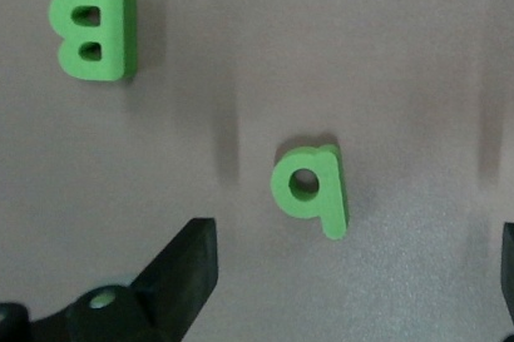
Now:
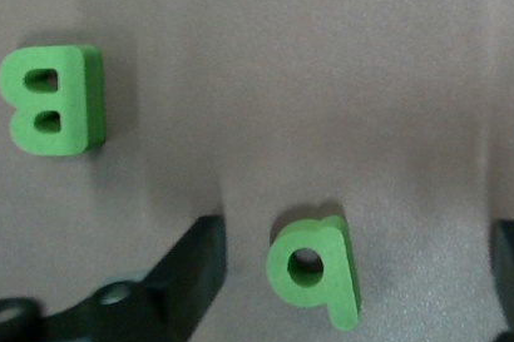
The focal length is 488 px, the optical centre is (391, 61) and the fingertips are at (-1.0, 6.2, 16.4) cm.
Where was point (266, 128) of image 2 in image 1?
[275, 67]
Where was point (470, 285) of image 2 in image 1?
[442, 208]
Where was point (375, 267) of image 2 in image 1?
[362, 189]
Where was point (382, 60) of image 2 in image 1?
[377, 14]
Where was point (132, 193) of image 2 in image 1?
[158, 116]
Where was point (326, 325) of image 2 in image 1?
[319, 235]
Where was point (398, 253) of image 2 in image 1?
[382, 179]
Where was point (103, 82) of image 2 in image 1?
[137, 20]
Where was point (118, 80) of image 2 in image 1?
[149, 20]
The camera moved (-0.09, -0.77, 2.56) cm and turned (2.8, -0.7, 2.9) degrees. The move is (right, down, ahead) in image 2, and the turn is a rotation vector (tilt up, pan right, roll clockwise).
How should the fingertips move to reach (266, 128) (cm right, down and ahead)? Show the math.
Match in image 1: (275, 67)
Lens distortion: small
Corrected for the turn = (275, 67) rotated by (-2.8, 0.7, -2.9) degrees = (282, 97)
Disparity in y = 97 - 128 = -31 px
Pixels from centre = 97 - 61 = 36 px
Depth = (focal length * move down - pixels from centre * move ahead) / disparity = (488 * (-0.77) - 36 * 2.56) / (-31) = (-375.76 - 92.16) / (-31) = -467.92 / (-31) = 15.1 cm
Right of the camera = (x - centre x) * depth / focal length = (266 - 391) * 15.1 / 488 = -3.9 cm
Down from the camera = (y - centre y) * depth / focal length = (128 - 61) * 15.1 / 488 = 2.1 cm
Offset = (right, down, depth) - fingertips = (-3.9, 2.1, 15.1) - (-1.0, 6.2, 16.4) = (-2.9, -4.1, -1.3) cm
Is that point where the fingertips would close? no
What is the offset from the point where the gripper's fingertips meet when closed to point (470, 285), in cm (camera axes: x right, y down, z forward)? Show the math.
Match in image 1: (442, 208)
Lens distortion: small
Corrected for the turn = (442, 208) rotated by (-2.8, 0.7, -2.9) degrees = (457, 232)
Disparity in y = 232 - 285 = -53 px
Pixels from centre = 232 - 61 = 171 px
Depth = (focal length * move down - pixels from centre * move ahead) / disparity = (488 * (-0.77) - 171 * 2.56) / (-53) = (-375.76 - 437.76) / (-53) = -813.52 / (-53) = 15.3 cm
Right of the camera = (x - centre x) * depth / focal length = (470 - 391) * 15.3 / 488 = 2.5 cm
Down from the camera = (y - centre y) * depth / focal length = (285 - 61) * 15.3 / 488 = 7.0 cm
Offset = (right, down, depth) - fingertips = (2.5, 7.0, 15.3) - (-1.0, 6.2, 16.4) = (3.5, 0.8, -1.1) cm
Is that point where the fingertips would close? maybe
